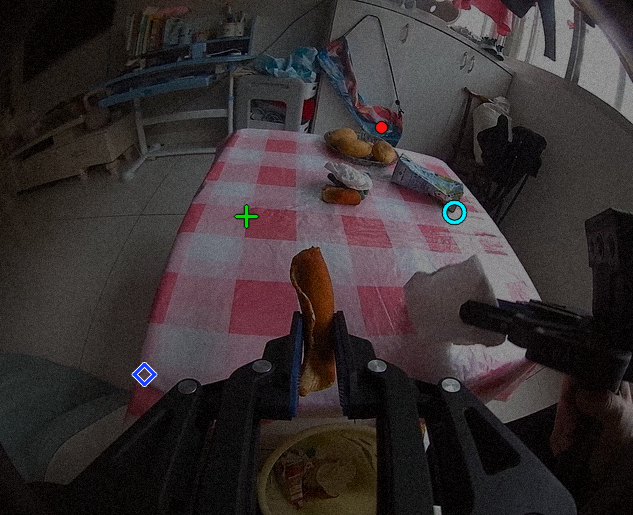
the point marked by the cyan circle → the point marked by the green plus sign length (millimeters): 329
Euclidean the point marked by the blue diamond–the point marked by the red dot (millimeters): 1336
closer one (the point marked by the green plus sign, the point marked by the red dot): point marked by the green plus sign
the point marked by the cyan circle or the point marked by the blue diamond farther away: point marked by the cyan circle
